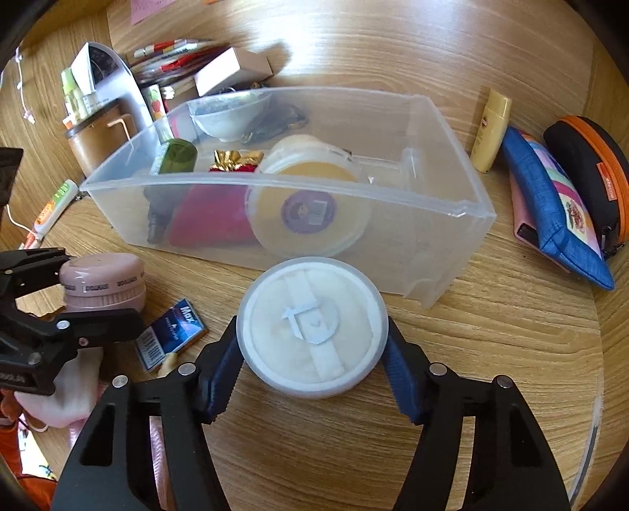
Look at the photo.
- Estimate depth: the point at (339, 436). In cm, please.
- 9.5 cm.
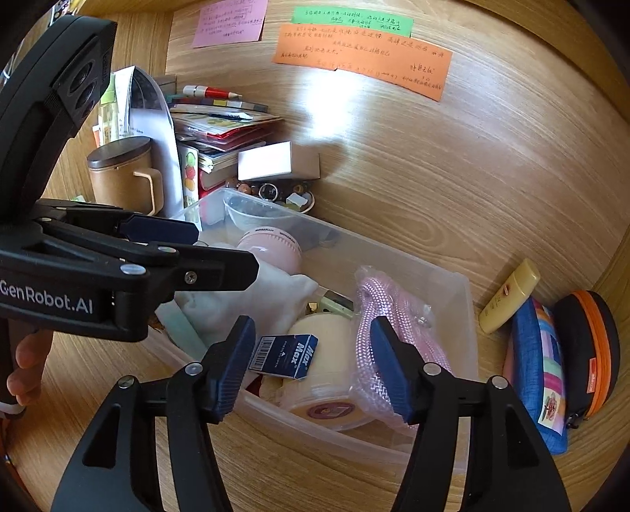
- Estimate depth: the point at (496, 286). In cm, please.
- 25.2 cm.
